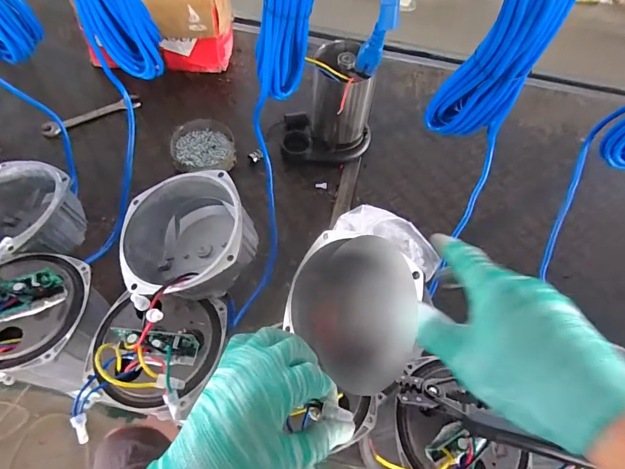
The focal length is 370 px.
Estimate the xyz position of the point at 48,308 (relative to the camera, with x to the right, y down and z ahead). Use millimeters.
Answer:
(-289, 81, 406)

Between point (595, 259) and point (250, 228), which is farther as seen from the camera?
point (595, 259)

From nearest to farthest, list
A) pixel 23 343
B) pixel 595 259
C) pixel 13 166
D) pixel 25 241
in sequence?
pixel 23 343
pixel 25 241
pixel 13 166
pixel 595 259

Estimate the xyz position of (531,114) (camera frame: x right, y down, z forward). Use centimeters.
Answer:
(58.7, -32.2, 99.0)

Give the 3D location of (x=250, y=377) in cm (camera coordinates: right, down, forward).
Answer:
(-4.5, 10.4, 26.8)

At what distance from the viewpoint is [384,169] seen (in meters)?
0.801

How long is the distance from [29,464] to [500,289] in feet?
5.218

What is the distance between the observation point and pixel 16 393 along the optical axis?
1.296 meters

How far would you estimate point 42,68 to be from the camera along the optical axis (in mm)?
805

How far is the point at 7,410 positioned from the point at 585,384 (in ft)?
5.547

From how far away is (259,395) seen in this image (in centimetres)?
25.4

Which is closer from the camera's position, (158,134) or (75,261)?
(75,261)

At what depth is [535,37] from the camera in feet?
1.124

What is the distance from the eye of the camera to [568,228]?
79.1 cm

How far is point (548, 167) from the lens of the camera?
887 mm

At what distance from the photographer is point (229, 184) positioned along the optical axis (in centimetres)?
38.7

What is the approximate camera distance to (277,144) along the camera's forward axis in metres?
0.830

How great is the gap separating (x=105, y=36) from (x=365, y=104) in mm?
469

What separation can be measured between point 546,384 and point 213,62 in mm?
1022

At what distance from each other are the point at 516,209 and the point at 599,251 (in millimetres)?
171

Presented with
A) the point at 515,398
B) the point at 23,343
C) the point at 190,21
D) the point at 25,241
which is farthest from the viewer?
the point at 190,21

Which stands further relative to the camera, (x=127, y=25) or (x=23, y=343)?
(x=127, y=25)

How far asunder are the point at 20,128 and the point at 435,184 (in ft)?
3.115
